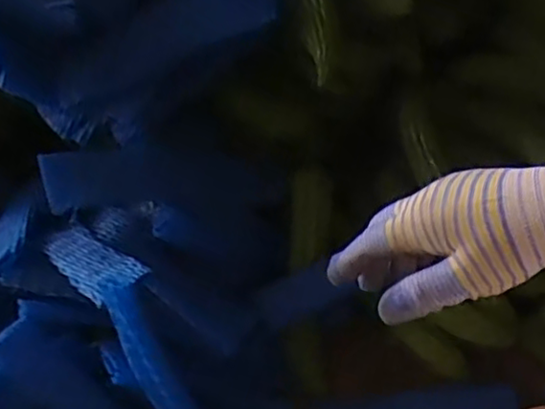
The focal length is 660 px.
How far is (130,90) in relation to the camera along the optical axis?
0.698 metres

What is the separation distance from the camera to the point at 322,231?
0.757 m

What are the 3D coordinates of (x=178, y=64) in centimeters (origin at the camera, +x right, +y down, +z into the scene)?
(-8.2, -12.9, 69.3)

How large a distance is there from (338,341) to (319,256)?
99mm

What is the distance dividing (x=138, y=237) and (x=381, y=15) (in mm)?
327

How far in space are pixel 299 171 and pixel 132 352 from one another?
263mm

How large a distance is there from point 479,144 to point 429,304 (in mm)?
437

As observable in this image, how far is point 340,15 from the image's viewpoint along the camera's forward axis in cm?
68.0

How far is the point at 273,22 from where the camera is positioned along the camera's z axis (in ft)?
2.188

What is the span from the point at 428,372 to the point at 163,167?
1.185ft

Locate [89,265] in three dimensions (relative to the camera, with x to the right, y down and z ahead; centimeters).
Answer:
(-17.0, 6.3, 68.2)

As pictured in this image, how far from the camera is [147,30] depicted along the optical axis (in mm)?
681

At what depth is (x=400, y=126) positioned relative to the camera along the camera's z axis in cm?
74.9

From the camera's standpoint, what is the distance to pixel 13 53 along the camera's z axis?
703 mm

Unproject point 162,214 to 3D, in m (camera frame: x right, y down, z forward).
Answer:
(-0.106, 0.014, 0.715)

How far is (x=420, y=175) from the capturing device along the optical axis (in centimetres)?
72.9

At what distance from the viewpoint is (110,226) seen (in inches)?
28.89

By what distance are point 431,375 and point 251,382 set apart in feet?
0.674
